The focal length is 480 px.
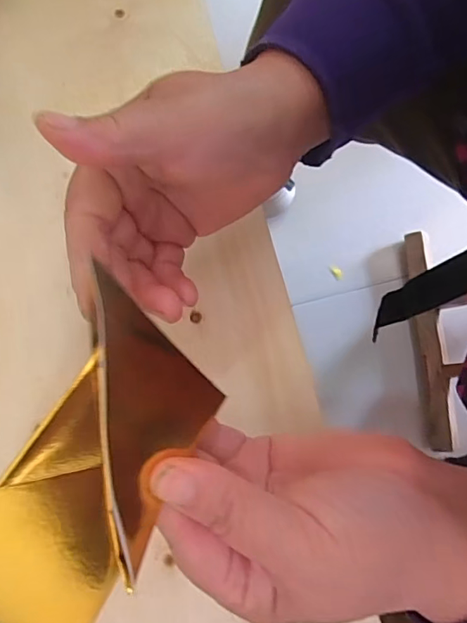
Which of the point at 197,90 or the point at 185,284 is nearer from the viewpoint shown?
the point at 197,90

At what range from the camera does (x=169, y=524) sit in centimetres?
16.5

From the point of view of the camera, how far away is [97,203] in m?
0.185

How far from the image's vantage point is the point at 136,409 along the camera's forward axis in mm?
162

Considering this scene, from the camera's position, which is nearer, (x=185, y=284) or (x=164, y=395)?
(x=164, y=395)

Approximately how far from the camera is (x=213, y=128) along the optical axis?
17.8cm

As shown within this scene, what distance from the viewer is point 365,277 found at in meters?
0.754

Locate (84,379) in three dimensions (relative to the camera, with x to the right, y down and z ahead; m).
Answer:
(-0.050, 0.022, 0.152)

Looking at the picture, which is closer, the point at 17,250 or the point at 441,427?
the point at 17,250

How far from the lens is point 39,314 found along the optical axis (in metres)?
0.271

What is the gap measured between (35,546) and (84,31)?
1.033ft

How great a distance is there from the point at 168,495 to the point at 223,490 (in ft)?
0.060

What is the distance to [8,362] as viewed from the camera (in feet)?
0.862

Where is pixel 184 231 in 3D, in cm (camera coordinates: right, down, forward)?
(-2.7, -4.1, 23.9)

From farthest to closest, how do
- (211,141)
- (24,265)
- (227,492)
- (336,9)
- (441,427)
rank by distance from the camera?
(441,427) → (24,265) → (336,9) → (211,141) → (227,492)

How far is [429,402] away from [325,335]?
16.9 cm

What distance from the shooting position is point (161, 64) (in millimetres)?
316

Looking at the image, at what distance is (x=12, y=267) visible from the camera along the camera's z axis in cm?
27.5

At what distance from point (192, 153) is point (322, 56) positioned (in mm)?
76

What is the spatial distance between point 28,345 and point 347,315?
1.808 ft

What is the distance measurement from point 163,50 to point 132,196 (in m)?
0.176

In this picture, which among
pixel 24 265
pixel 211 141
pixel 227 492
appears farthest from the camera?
pixel 24 265

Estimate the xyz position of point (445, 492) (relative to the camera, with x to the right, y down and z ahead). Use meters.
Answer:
(0.077, 0.066, 0.187)
